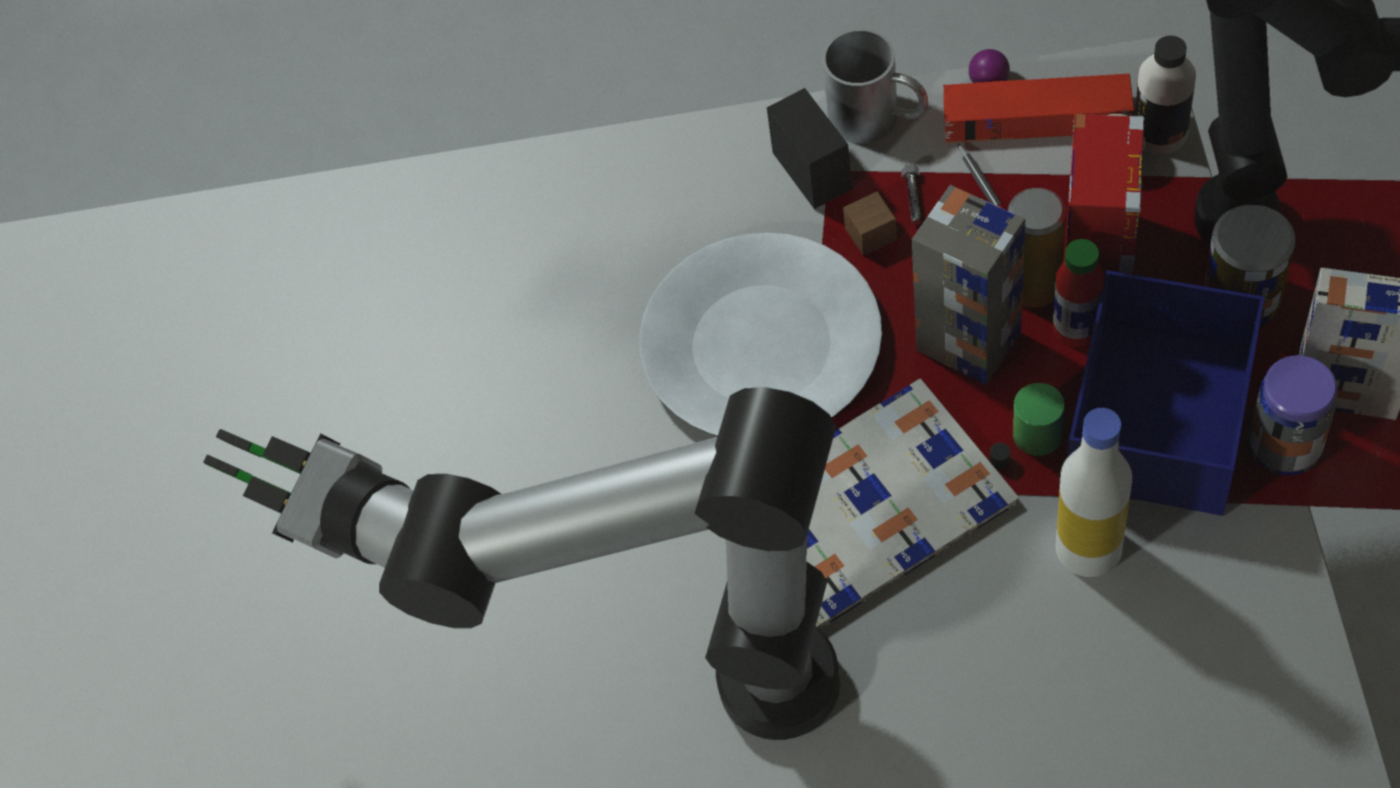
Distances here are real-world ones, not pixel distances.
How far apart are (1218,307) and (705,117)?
0.579m

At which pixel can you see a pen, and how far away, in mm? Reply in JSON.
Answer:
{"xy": [980, 178], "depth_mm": 2159}

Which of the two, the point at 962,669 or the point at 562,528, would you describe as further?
the point at 962,669

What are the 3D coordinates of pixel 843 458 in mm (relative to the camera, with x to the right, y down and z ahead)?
(135, 60, 2015)

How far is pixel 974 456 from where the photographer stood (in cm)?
200.1

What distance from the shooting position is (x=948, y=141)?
2.194m

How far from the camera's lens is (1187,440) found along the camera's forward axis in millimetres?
1994

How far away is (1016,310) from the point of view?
2023 millimetres

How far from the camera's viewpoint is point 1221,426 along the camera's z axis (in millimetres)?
1998

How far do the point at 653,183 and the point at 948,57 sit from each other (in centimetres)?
118.5

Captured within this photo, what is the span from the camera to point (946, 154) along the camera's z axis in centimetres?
219.1

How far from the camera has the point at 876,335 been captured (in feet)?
6.777

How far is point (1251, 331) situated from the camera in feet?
6.596

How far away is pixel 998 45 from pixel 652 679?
1633mm

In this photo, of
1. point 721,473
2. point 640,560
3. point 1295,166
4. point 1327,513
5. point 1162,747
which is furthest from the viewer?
point 1295,166

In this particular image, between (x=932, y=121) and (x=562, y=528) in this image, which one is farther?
(x=932, y=121)

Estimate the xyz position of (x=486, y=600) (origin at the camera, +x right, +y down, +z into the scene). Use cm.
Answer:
(-16.0, 15.5, 161.2)

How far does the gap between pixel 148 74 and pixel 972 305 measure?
1.920m
